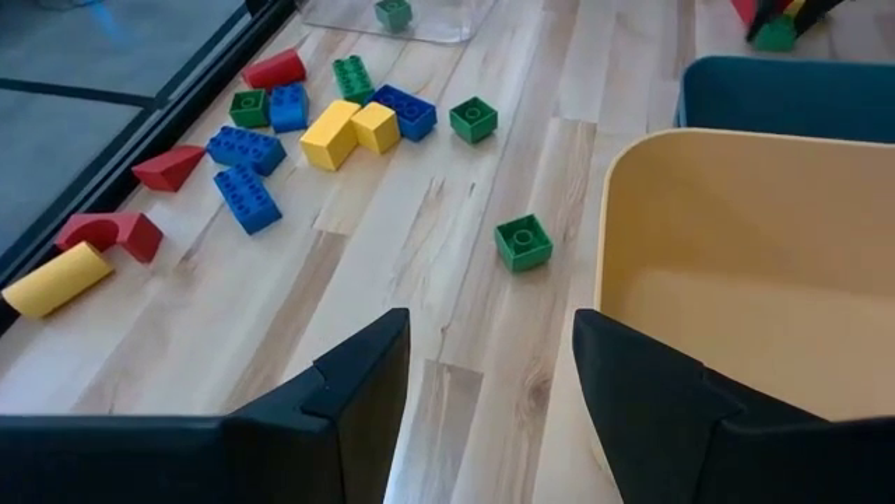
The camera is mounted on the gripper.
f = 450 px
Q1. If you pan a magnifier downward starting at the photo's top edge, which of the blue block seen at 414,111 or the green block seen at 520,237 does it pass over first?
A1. the blue block

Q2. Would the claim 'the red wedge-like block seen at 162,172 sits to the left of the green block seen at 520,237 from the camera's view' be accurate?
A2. yes

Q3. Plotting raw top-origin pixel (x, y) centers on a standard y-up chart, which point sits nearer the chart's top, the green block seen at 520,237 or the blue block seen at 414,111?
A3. the green block

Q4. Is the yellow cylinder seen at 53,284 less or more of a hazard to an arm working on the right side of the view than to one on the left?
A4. less

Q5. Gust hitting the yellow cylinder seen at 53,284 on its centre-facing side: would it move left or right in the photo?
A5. left

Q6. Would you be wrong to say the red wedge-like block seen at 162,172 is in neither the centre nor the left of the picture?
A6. yes

